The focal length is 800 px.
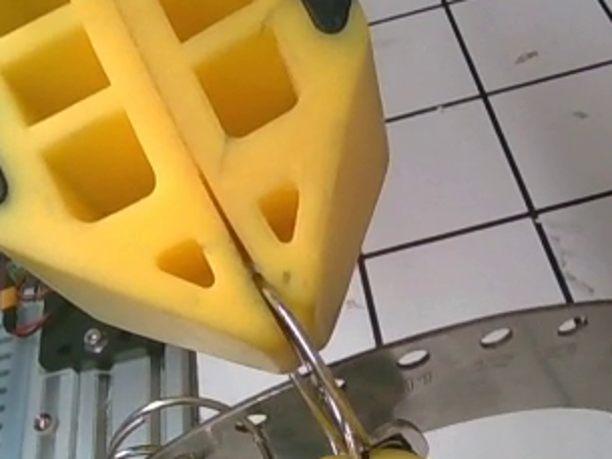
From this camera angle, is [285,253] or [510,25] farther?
[510,25]

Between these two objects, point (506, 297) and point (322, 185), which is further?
point (506, 297)

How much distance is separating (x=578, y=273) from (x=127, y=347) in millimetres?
245

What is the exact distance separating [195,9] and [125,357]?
1.208 feet

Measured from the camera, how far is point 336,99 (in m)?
0.089

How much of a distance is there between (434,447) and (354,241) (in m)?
0.297

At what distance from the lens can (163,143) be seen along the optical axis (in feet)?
0.291

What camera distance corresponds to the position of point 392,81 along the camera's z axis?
0.528 m

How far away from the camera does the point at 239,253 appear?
0.089m

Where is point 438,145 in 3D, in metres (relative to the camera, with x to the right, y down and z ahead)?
(0.082, -0.052, 0.484)

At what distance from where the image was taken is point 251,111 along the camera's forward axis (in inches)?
3.82

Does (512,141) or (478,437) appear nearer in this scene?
(478,437)

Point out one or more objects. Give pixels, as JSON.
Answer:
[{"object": "curved perforated metal plate", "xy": [590, 335]}]

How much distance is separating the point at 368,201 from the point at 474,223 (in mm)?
353

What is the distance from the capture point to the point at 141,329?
104 millimetres

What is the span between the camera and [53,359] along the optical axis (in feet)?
1.462

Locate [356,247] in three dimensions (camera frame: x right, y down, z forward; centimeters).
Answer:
(0.6, 0.2, 10.0)

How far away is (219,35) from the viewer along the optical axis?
0.295 ft
